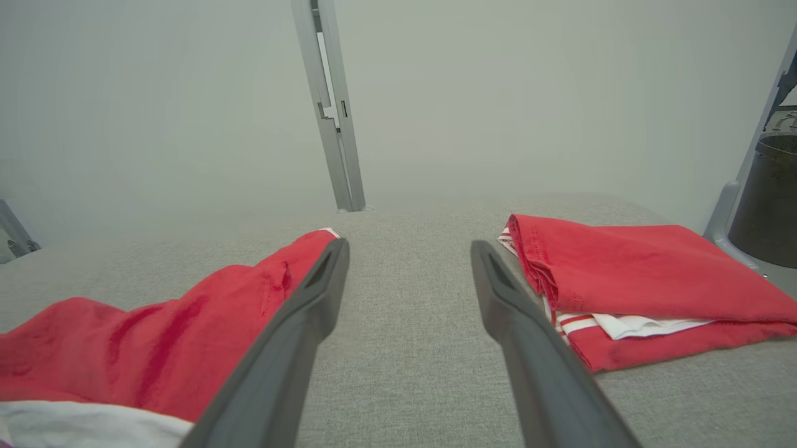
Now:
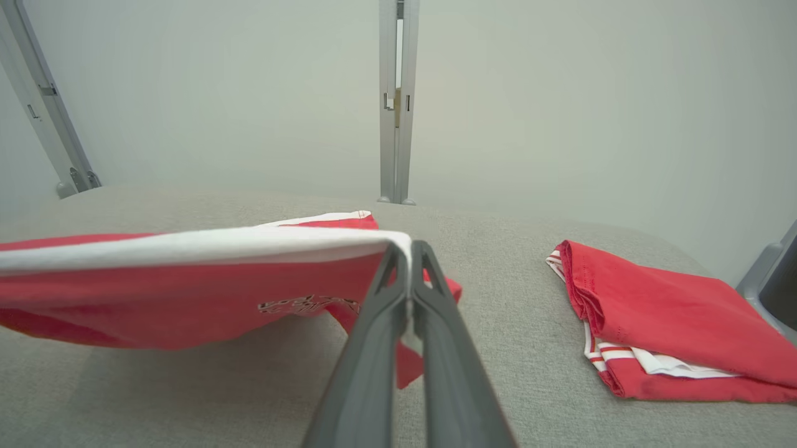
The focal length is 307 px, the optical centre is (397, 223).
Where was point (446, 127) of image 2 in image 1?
[388, 127]
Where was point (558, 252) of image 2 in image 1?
[508, 229]
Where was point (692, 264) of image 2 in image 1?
[649, 216]
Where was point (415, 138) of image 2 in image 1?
[360, 144]
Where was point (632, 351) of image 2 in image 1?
[594, 318]
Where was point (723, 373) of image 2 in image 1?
[696, 322]
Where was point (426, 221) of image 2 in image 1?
[375, 224]
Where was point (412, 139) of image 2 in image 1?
[357, 145]
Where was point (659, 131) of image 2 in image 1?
[595, 94]
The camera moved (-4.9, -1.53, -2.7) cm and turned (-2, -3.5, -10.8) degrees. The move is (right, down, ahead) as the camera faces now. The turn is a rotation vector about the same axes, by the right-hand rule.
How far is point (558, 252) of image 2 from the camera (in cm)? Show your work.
Same point in image 1: (508, 229)
Lens distortion: small
Corrected for the turn = (508, 229) rotated by (2, 3.5, 10.8) degrees = (527, 241)
Parallax in x = 527 − 558 = -31 px
Pixels from centre = 527 − 397 = 130 px
Depth = (focal length × move right − pixels from centre × move ahead) ÷ parallax = (307 × (-4.9) − 130 × (-2.7)) ÷ (-31) = (-1504.3 − (-351)) ÷ (-31) = -1153.3 ÷ (-31) = 37.2 cm
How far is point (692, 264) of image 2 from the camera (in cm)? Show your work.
Same point in image 1: (649, 216)
Lens distortion: too large to triangulate
Estimated depth ≈ 41.9 cm
